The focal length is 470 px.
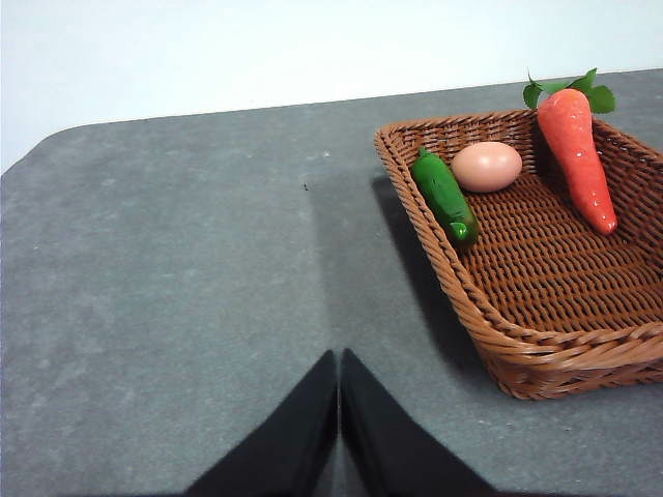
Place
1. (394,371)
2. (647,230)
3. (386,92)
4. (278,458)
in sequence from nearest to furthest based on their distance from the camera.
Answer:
(278,458), (394,371), (647,230), (386,92)

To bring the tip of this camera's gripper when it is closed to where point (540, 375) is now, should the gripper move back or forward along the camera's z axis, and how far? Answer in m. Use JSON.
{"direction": "forward", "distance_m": 0.096}

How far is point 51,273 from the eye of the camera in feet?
1.236

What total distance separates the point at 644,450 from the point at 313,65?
0.621 m

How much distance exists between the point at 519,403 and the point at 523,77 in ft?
2.093

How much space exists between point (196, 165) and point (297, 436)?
1.665ft

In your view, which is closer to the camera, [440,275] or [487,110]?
[440,275]

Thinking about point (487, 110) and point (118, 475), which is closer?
point (118, 475)

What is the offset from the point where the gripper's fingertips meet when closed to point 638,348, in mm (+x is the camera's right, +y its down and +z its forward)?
(122, 11, 70)

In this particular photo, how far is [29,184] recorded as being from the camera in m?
0.528

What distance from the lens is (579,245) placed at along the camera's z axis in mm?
346

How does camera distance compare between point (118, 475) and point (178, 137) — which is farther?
point (178, 137)

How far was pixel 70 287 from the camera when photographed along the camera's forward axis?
36.0 centimetres

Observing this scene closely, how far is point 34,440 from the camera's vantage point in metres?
0.248

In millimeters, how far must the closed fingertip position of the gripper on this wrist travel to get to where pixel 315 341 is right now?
176

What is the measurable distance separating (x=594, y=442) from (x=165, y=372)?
23.4 cm

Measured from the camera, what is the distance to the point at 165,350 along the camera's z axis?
0.298 meters

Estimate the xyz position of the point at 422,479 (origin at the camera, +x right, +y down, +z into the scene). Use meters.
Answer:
(0.012, 0.033, 0.068)

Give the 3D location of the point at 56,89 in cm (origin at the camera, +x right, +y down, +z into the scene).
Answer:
(-39.4, -22.3, 65.8)

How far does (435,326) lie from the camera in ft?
0.983

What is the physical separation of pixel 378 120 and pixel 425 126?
21.2 cm

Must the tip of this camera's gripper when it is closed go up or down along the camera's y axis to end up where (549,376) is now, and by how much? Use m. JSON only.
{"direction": "down", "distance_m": 0.030}

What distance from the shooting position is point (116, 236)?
42.0 cm

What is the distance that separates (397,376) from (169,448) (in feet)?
0.413

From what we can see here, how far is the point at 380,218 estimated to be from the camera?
1.371 ft

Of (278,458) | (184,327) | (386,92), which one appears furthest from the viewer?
(386,92)

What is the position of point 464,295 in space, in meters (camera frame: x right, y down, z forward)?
(0.059, 0.022, 0.223)
